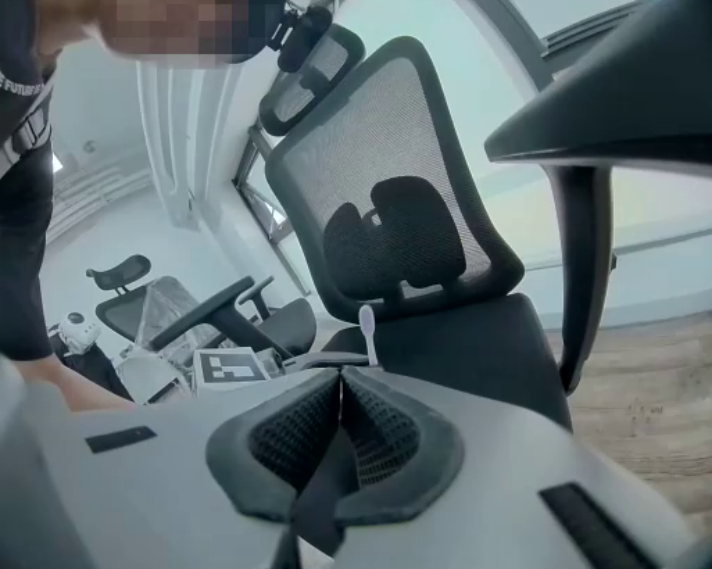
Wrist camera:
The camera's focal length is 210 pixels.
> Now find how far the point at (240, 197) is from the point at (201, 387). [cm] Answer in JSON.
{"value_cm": 262.8}
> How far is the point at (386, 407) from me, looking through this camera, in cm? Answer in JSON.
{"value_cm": 7.4}
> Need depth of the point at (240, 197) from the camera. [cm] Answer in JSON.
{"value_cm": 215.2}
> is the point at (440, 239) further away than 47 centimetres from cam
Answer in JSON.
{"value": false}
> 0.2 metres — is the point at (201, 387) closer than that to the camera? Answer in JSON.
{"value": true}
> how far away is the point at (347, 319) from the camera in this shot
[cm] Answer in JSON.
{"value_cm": 58.9}
